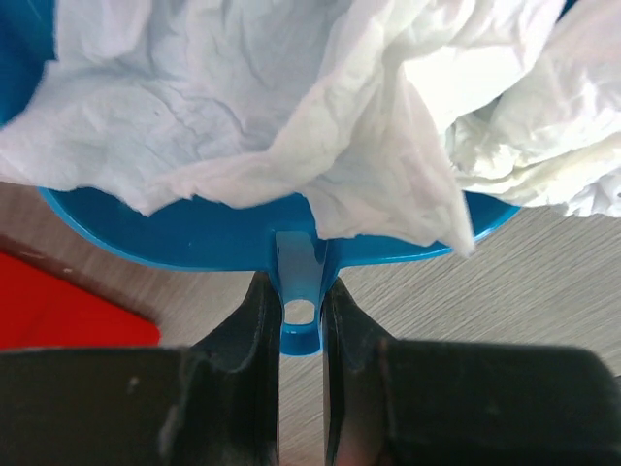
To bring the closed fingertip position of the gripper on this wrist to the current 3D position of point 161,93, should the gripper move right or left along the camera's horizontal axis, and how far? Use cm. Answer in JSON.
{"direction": "left", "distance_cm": 2.9}

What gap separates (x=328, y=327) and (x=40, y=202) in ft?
0.52

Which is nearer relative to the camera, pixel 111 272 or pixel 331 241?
pixel 331 241

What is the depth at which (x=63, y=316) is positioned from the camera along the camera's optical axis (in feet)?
0.60

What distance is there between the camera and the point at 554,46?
7.8cm

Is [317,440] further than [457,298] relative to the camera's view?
Yes

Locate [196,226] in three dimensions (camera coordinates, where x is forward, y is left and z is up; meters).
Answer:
(0.114, 0.034, 0.003)

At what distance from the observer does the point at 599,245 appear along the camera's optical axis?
181mm

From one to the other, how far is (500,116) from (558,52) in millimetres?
16

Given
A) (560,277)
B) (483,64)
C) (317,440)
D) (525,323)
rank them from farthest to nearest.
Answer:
(317,440) → (525,323) → (560,277) → (483,64)

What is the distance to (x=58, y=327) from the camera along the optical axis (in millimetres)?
177

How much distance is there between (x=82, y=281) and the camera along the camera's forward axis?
20.5cm

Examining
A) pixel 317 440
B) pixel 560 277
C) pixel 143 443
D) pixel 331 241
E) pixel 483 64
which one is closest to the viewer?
pixel 143 443

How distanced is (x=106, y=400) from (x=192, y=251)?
0.08 m

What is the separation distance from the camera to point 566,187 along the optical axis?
0.09 meters

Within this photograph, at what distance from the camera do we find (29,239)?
187mm

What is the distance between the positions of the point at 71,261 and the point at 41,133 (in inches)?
5.53

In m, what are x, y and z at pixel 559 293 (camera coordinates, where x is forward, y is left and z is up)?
(0.202, -0.133, -0.031)

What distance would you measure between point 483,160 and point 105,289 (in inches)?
7.87

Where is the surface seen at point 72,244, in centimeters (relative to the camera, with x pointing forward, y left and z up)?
(18.9, 12.0, -0.5)

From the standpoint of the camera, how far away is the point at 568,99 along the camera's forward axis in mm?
78

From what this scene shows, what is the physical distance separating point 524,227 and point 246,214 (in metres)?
0.13

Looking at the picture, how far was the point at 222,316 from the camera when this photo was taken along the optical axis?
21.9cm

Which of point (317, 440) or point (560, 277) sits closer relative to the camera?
point (560, 277)

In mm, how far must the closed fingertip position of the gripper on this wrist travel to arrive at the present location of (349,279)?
55

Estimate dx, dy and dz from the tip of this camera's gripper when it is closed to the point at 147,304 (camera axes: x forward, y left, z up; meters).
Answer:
(0.065, 0.089, -0.021)

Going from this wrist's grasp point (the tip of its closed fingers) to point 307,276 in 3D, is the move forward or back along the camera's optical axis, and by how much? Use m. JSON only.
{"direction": "back", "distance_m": 0.029}
